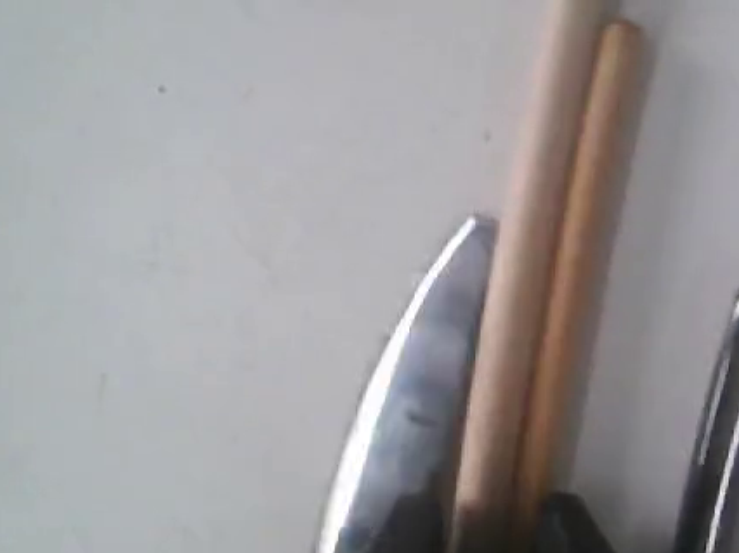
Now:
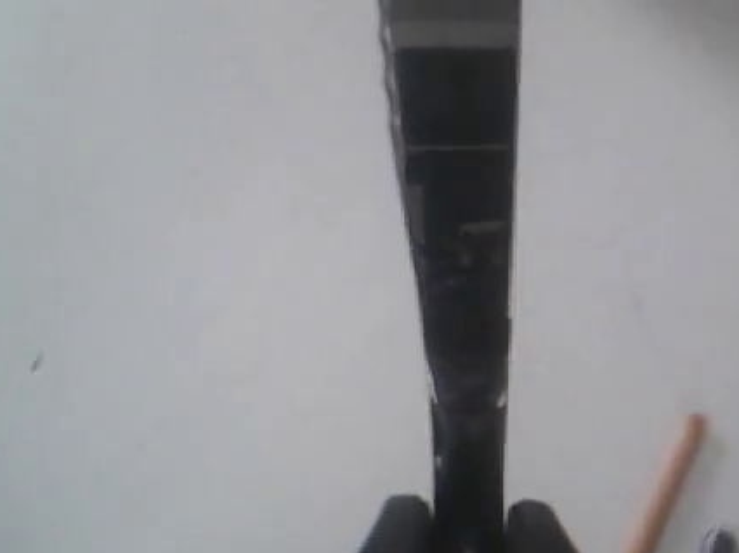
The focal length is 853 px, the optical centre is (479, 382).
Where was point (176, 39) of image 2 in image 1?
out of view
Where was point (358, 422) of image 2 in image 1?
out of view
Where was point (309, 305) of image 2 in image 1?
out of view
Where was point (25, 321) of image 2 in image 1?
out of view
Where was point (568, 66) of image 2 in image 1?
out of view
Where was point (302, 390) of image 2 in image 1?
out of view
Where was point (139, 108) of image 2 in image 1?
out of view
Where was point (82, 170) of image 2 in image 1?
out of view
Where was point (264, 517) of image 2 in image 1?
out of view
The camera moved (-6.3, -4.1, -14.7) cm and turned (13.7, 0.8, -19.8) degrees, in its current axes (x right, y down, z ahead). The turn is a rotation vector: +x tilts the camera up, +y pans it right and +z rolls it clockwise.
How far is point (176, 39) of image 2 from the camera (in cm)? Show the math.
Match in image 1: out of view, so can't triangulate
Estimated depth ≈ 35.8 cm
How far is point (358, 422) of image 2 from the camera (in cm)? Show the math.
Match in image 1: out of view, so can't triangulate
Estimated depth ≈ 30.2 cm
